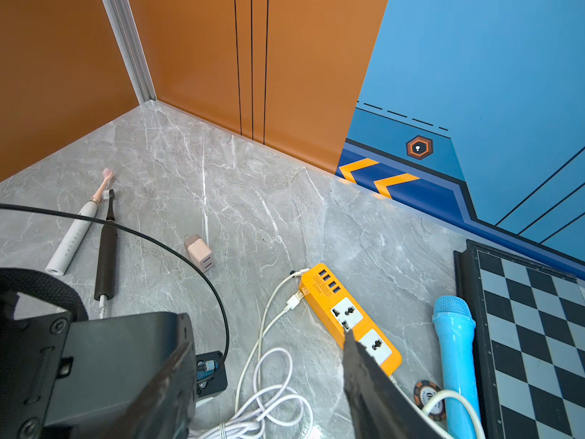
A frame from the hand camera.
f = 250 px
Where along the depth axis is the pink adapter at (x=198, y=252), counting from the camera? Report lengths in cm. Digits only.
37.4

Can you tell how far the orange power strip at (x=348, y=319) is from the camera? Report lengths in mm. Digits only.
355

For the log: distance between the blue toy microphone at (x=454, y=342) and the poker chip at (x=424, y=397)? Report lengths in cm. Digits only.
7.6

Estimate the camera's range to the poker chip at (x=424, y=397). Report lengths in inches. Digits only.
13.3

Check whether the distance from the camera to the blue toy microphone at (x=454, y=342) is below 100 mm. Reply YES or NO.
NO.

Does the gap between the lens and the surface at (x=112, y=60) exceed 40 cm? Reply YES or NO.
YES.

